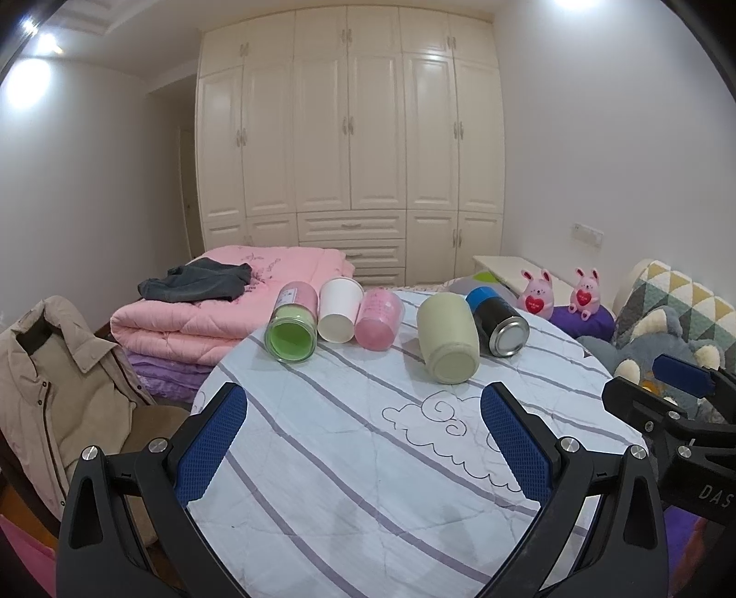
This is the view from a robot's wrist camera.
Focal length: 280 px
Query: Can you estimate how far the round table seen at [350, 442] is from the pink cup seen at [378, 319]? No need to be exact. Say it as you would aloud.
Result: one hundred seventy-two millimetres
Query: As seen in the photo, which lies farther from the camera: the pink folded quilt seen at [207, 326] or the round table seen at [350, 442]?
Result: the pink folded quilt
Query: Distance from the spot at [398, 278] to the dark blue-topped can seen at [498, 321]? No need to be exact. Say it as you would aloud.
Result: one thousand eight hundred eighty-eight millimetres
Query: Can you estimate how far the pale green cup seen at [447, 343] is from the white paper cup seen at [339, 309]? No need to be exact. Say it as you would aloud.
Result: one hundred fifty-nine millimetres
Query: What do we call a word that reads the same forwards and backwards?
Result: A word that reads the same in both directions is called a palindrome.
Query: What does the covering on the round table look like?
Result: It is a pale cloth with dark stripes and a cloud-like line drawing.
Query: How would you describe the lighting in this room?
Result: Bright, from ceiling lights
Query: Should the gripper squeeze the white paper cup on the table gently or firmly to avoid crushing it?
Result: Gently
